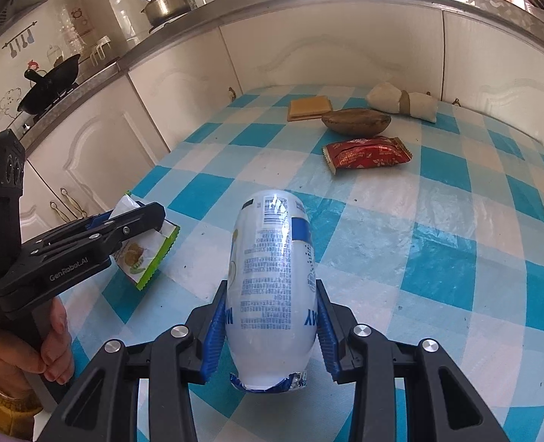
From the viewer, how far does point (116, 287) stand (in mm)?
174

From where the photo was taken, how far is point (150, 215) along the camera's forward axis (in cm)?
15.8

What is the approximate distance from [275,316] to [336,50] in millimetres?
402

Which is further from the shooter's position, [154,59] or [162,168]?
[154,59]

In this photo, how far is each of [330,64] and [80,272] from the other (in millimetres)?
432

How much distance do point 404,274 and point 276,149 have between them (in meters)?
0.182

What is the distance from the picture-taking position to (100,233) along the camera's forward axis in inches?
4.58

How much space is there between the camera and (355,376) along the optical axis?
0.060 metres

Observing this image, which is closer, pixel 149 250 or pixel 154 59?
pixel 149 250

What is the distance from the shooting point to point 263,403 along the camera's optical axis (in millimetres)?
98

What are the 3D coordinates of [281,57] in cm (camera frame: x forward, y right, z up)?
(35.6, 1.6, 30.4)

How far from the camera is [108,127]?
1.825 ft

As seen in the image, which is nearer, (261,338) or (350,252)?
(261,338)

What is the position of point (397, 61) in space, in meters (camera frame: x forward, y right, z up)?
(0.265, 0.196, 0.254)

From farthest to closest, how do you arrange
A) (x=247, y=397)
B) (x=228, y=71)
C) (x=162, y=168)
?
(x=228, y=71) → (x=162, y=168) → (x=247, y=397)

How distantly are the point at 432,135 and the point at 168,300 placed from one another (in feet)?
1.032

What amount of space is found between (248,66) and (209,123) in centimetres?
16.9

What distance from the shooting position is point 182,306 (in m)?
0.150

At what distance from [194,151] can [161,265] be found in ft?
0.576

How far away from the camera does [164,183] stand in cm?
26.2

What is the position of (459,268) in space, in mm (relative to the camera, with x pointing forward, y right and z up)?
(117, 126, -31)

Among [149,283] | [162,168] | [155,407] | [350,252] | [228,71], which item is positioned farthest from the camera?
[228,71]

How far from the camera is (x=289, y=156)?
233mm
